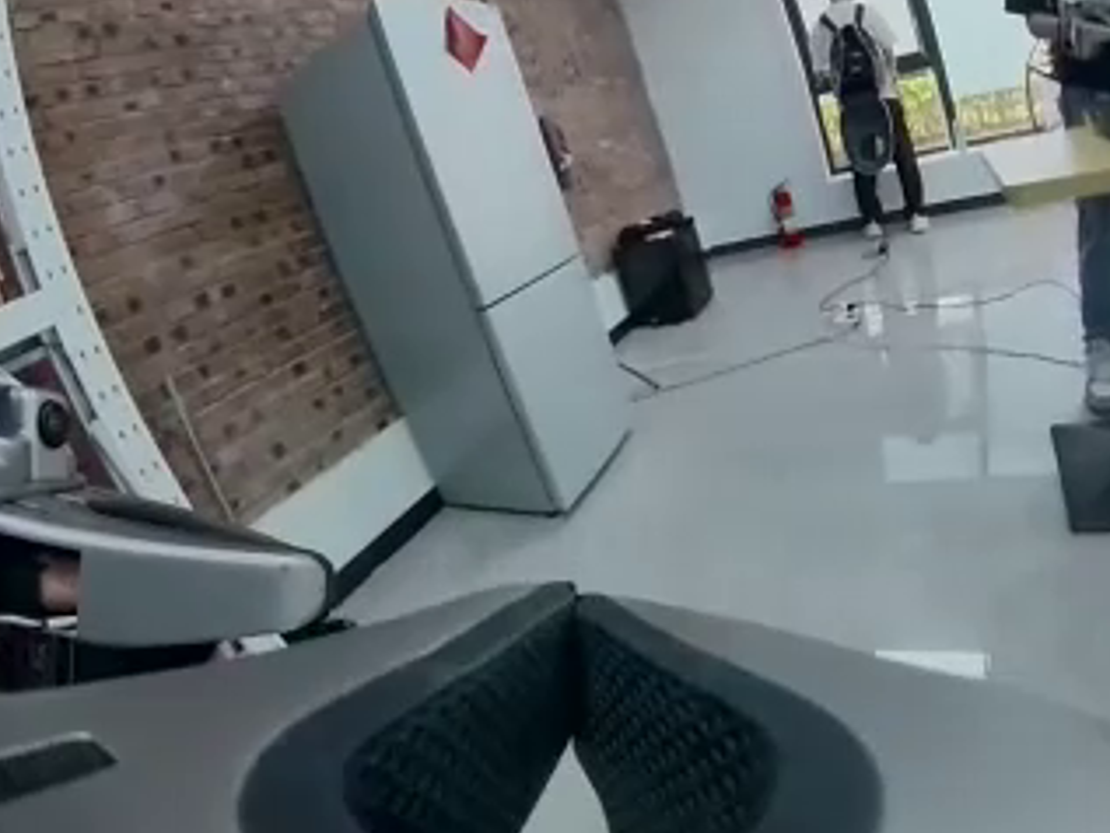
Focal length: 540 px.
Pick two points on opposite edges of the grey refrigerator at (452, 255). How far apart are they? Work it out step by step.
Actual size ≈ 70.7 cm
Edge pixels: (348, 292), (570, 215)
Apparent size = √((570 − 348)² + (292 − 215)²) = 235 px
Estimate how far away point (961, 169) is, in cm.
291.3
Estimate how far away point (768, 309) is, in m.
2.410
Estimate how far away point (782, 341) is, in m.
2.011
